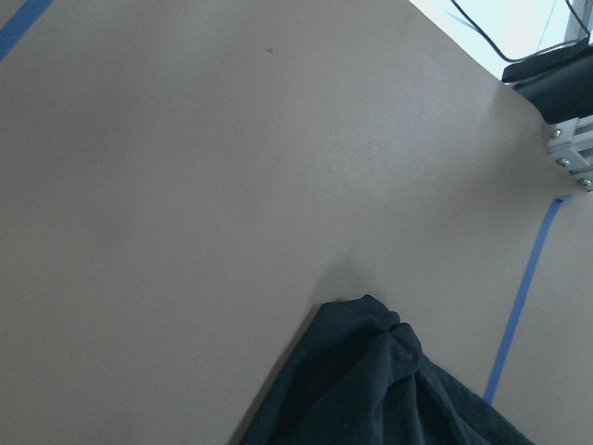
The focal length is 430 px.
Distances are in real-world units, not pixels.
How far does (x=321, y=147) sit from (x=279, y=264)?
87 mm

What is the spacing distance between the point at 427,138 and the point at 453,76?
6.4 centimetres

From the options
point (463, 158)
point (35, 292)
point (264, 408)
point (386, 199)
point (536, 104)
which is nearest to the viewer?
point (35, 292)

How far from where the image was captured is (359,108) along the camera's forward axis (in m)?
0.316

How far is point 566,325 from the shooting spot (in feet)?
1.234

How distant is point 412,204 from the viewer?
325 mm

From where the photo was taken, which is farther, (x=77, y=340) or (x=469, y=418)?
(x=469, y=418)

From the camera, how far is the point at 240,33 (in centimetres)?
28.6

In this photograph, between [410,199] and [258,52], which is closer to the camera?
[258,52]

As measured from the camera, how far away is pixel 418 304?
12.47 inches

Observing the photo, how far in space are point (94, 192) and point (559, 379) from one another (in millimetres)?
390

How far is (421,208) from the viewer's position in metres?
0.328

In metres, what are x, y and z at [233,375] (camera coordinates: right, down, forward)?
(-0.039, 0.090, 0.260)

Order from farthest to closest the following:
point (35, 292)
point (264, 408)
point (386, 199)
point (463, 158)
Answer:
1. point (463, 158)
2. point (386, 199)
3. point (264, 408)
4. point (35, 292)

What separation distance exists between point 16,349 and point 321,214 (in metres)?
0.191

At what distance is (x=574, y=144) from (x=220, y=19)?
0.302 meters

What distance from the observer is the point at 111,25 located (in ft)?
0.836

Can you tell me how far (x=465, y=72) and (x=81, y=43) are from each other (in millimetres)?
290

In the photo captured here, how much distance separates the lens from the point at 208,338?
0.257m

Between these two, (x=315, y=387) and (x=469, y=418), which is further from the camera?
(x=469, y=418)

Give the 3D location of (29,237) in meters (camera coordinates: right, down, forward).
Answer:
(-0.141, 0.007, 0.227)

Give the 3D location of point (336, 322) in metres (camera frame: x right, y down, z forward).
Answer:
(0.025, 0.061, 0.269)

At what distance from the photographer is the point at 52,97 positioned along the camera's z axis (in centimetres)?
23.8
